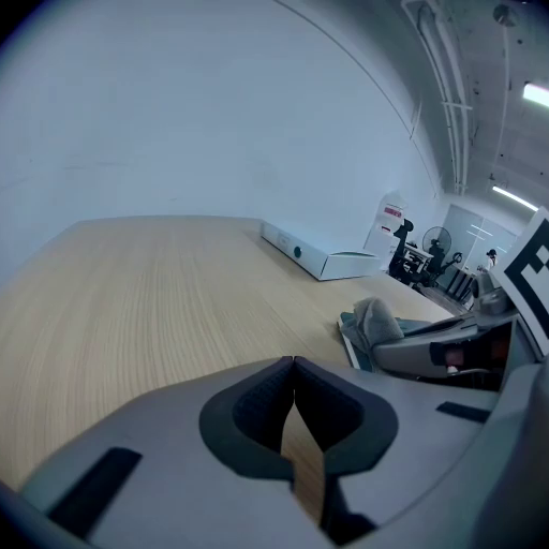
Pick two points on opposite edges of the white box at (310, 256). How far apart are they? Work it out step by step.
Actual size ≈ 27.5 cm
Edge pixels: (275, 246), (370, 274)
Size in pixels = sqrt((370 - 275)^2 + (274 - 246)^2) = 99 px
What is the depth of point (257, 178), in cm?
76.6
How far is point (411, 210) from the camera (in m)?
2.095
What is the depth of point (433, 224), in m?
3.269
